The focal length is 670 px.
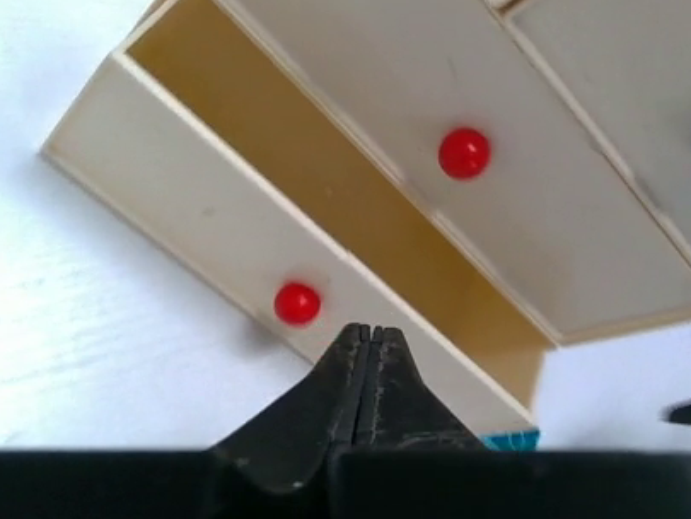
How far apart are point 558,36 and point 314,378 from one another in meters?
0.151

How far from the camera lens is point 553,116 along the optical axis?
9.09 inches

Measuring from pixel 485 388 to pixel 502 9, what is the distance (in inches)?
5.97

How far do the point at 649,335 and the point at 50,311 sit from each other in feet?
1.505

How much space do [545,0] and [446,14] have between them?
1.31 inches

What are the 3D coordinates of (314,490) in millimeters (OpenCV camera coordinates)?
(-2, 16, 47)

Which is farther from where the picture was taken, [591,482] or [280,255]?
[280,255]

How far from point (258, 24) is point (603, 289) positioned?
177 mm

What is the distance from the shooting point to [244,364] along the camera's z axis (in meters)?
0.303

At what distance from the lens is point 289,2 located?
9.39 inches

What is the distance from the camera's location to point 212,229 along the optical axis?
264 mm

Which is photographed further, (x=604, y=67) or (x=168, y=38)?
(x=168, y=38)

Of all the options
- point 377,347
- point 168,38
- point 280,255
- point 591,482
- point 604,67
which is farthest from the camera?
point 280,255

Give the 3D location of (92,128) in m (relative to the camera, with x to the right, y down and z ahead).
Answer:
(-0.089, -0.046, 0.245)

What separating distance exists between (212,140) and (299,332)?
0.353ft

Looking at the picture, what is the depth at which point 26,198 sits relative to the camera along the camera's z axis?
0.266m

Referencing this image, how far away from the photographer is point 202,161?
0.234 meters

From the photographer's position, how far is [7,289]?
0.253 metres

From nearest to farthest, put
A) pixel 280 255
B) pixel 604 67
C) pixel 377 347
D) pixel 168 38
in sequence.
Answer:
pixel 377 347 → pixel 604 67 → pixel 168 38 → pixel 280 255

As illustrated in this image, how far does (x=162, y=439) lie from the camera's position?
27.1 centimetres

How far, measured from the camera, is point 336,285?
26.7cm

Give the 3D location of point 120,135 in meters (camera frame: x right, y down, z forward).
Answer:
(-0.078, -0.043, 0.241)

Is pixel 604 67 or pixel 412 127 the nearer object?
pixel 604 67
